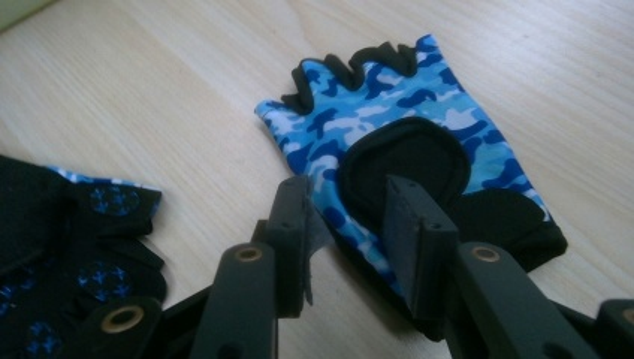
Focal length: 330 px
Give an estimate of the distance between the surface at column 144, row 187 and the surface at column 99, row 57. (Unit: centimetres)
8.8 centimetres

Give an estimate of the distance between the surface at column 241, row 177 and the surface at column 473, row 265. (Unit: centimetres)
10.0 centimetres

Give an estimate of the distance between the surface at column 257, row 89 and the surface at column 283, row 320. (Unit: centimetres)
10.5 centimetres

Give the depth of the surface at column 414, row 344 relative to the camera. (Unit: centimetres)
11.2 centimetres

